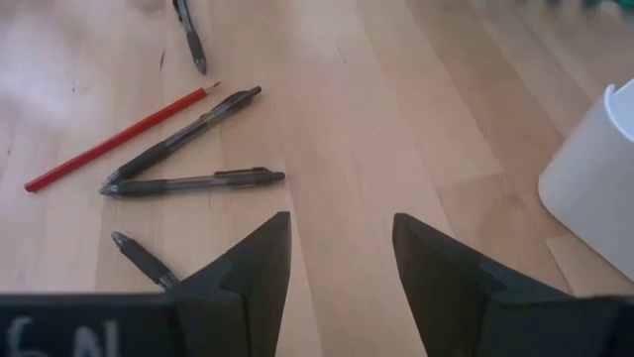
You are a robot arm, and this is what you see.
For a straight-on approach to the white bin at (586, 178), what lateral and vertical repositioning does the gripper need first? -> 11.9 centimetres to the right and 0.2 centimetres up.
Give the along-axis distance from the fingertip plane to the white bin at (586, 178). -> 4.7 centimetres.
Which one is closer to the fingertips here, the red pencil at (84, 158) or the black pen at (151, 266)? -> The black pen.
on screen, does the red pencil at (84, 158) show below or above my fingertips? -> Above.
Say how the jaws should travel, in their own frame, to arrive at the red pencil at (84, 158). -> 20.2 centimetres to the left, 2.0 centimetres down and 15.4 centimetres forward.
